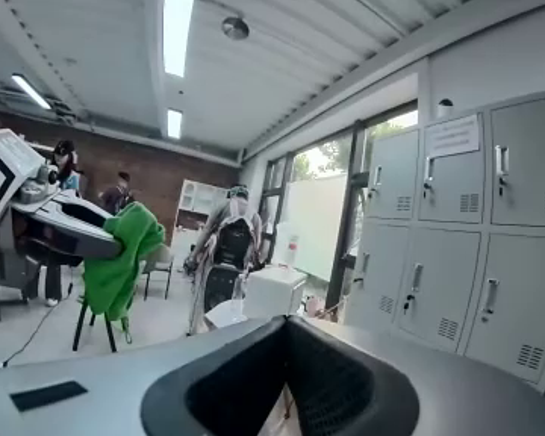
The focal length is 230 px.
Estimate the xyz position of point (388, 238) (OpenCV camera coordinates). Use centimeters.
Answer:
(53.8, 9.9, 98.3)

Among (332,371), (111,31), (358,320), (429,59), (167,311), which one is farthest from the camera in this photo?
(167,311)

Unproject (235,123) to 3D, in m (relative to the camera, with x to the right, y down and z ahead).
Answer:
(-0.662, -1.645, 3.787)

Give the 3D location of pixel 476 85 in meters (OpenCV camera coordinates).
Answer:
(1.205, -0.792, 0.937)

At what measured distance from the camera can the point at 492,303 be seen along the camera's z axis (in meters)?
0.513

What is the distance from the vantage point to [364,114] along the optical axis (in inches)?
89.65

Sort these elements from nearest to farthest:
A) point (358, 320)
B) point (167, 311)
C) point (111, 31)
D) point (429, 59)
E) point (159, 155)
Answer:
1. point (358, 320)
2. point (429, 59)
3. point (111, 31)
4. point (167, 311)
5. point (159, 155)

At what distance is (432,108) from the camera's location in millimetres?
1251

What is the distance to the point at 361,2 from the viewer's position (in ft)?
3.807

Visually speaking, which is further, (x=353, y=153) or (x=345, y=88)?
(x=353, y=153)

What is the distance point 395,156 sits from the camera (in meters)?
1.002

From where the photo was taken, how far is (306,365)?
0.296 feet

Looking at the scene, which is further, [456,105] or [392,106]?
[392,106]

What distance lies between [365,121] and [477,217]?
2.127 m

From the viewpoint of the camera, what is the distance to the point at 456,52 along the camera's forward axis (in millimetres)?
1045

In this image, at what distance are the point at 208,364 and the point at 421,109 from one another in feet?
6.069

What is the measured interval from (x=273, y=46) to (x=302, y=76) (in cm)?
51.0

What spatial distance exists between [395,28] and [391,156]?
124.8cm

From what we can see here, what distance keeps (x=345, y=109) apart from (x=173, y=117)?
289.5 centimetres

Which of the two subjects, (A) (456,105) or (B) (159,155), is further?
(B) (159,155)

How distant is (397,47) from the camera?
1.423 meters

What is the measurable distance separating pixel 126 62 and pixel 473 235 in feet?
12.058

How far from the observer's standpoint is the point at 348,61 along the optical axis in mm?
1836
